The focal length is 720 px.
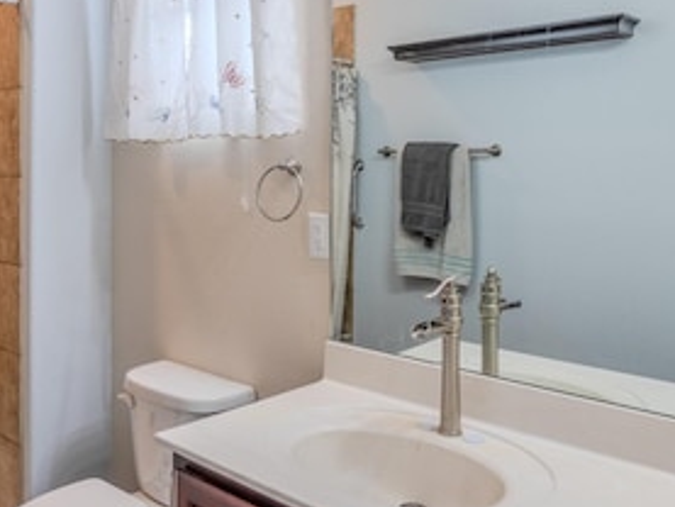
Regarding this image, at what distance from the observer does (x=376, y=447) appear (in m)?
1.55

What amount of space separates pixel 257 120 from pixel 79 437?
1.37 m

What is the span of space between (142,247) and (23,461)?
790 mm

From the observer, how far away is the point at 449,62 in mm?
1619

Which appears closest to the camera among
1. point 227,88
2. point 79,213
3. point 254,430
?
point 254,430

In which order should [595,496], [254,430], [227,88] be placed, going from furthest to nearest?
1. [227,88]
2. [254,430]
3. [595,496]

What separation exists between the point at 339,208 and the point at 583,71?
2.25 feet

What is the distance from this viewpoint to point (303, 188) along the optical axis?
1.94 meters

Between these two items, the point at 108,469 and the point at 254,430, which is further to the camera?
the point at 108,469

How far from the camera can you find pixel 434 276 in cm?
171

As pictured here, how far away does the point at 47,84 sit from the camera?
7.47 ft

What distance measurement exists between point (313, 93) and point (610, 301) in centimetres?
88

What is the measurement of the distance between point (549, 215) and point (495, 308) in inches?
9.1

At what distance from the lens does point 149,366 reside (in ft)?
7.48

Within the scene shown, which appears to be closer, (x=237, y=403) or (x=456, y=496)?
(x=456, y=496)

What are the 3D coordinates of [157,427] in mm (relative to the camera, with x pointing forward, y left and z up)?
(2188, 542, -505)

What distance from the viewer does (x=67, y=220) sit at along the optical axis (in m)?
2.39

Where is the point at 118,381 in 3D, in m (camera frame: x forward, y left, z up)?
(2.59, 0.79, -0.44)

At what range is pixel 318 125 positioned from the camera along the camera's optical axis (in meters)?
1.88

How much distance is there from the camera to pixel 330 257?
1884mm

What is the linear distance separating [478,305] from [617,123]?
483 mm

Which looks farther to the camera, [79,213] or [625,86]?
[79,213]

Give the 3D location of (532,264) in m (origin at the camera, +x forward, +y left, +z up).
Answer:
(1.56, -0.40, -0.01)
